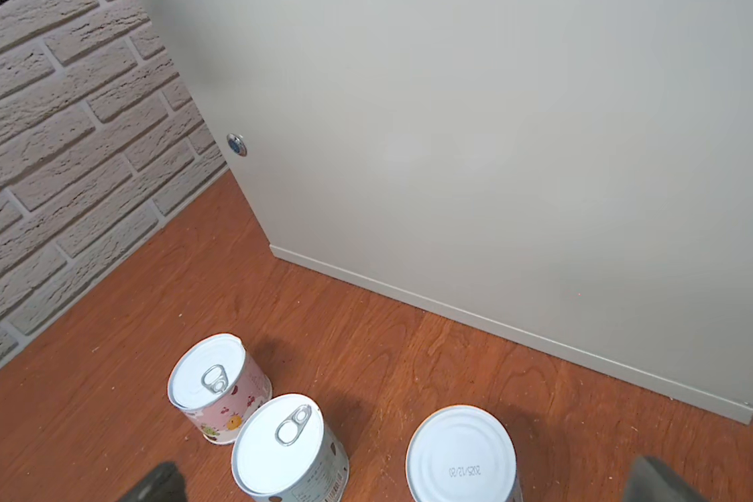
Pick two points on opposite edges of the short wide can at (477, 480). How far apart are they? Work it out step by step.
Actual span ≈ 7.1 cm
Edge pixels: (411, 492), (518, 474)
Apparent span = √((518 - 411)² + (492 - 474)²) = 109 px
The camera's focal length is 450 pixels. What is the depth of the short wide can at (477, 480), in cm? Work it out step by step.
Distance from the camera = focal length · actual span / apparent span = 450 · 7.1 / 109 = 29.3 cm
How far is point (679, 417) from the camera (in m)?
0.351
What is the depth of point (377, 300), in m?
0.520
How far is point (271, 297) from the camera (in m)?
0.568
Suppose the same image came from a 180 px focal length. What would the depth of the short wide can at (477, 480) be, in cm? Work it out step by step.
Distance from the camera = focal length · actual span / apparent span = 180 · 7.1 / 109 = 11.7 cm
